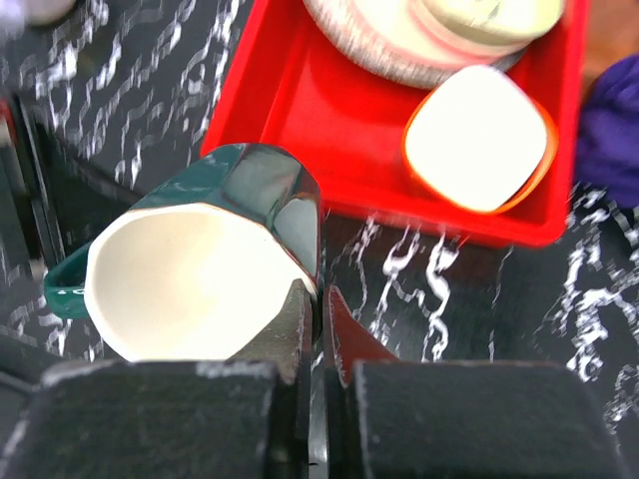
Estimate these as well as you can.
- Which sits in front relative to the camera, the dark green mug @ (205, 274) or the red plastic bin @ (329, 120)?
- Looks like the dark green mug.
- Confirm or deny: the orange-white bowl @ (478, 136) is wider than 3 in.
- yep
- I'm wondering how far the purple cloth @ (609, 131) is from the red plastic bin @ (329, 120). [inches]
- Roughly 10.0 in in a straight line.
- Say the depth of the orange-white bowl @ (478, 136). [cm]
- Roughly 31.2 cm.
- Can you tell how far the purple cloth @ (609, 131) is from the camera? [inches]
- Roughly 13.2 in from the viewpoint.
